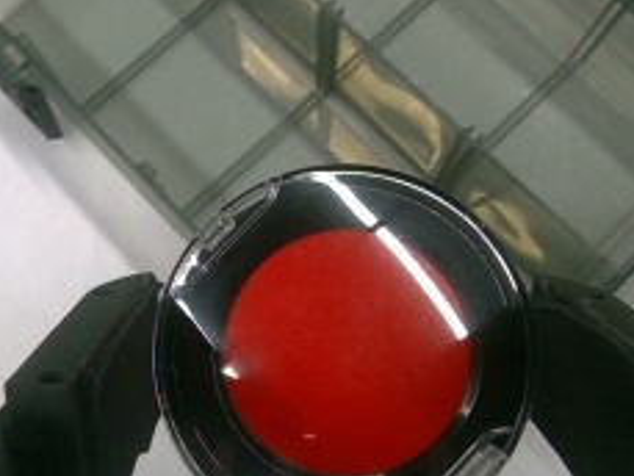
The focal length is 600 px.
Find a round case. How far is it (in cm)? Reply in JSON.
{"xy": [347, 347], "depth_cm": 9.0}
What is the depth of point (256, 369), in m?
0.091
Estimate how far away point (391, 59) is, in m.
0.190
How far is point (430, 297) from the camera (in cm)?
9.0
